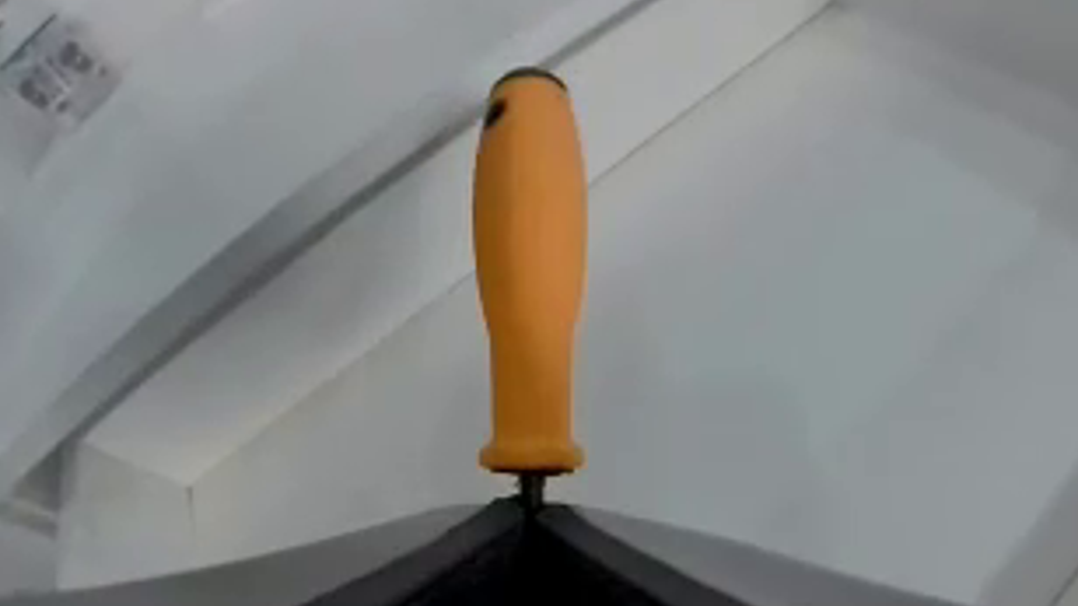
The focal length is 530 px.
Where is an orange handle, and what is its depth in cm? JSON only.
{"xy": [526, 201], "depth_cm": 11.4}
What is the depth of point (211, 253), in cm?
16.2
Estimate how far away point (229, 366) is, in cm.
23.3
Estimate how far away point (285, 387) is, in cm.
25.8
